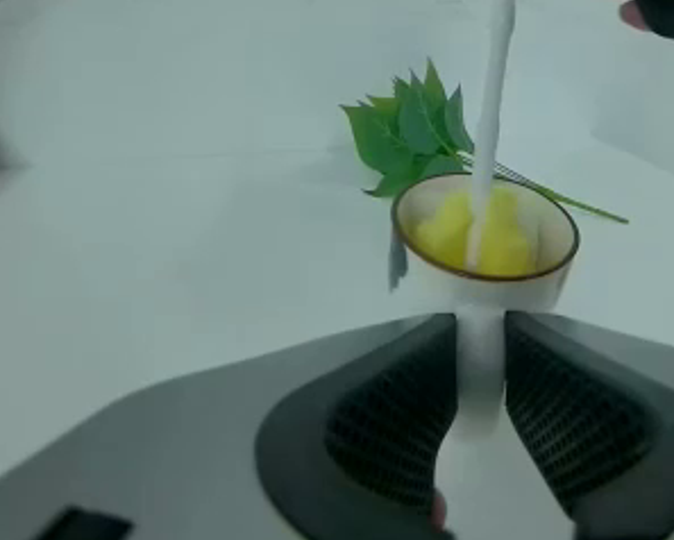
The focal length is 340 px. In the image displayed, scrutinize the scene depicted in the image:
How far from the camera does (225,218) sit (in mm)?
350

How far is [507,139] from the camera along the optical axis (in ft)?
1.46

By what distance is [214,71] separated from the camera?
1.114 feet

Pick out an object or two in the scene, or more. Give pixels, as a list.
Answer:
- brush (493, 60)

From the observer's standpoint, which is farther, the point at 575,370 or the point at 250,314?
the point at 250,314

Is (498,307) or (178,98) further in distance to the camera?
(178,98)

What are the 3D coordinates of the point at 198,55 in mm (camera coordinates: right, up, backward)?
(-159, 203, -326)

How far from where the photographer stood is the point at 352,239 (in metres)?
0.32

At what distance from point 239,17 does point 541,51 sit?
402 millimetres

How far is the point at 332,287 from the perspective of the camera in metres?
0.28

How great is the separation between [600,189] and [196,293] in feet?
1.47

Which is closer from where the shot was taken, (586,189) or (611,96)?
(586,189)

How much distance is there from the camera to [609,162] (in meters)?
0.39

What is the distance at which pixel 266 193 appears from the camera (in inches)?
14.65

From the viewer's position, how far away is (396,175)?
329 millimetres

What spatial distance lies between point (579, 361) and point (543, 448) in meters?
0.04

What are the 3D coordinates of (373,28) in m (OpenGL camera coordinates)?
(0.022, 0.262, -0.324)

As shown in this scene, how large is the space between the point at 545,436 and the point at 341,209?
28.3 centimetres
